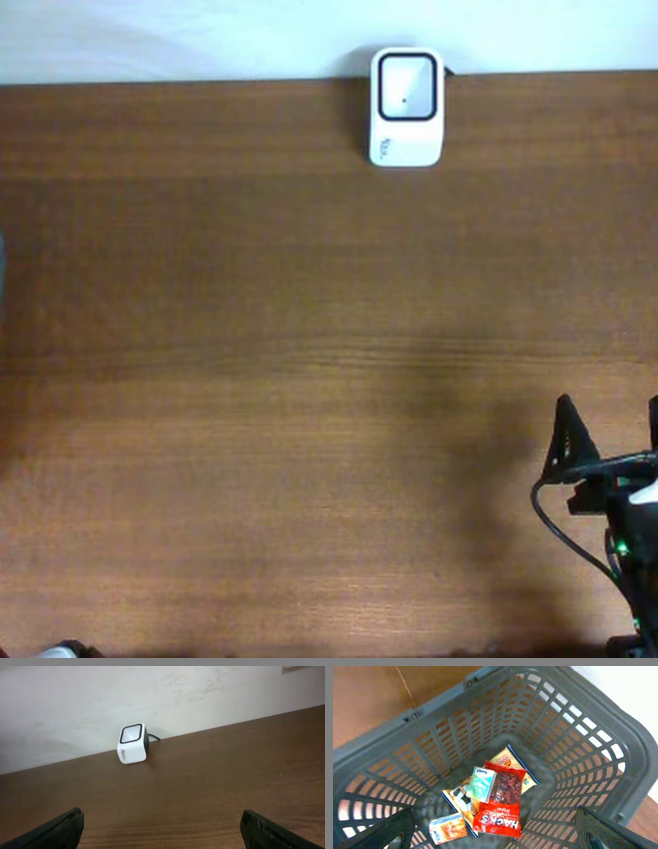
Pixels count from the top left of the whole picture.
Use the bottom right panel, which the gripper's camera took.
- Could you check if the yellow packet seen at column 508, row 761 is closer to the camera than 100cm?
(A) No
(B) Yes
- (B)
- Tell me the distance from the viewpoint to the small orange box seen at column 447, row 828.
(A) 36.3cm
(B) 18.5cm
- (A)
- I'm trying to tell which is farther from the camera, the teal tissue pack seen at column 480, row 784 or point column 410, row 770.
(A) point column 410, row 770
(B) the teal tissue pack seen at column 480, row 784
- (B)
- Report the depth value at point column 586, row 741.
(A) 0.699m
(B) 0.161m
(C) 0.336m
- (C)
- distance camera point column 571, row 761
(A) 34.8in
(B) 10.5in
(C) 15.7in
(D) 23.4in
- (C)
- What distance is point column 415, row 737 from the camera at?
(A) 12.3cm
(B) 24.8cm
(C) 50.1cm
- (B)
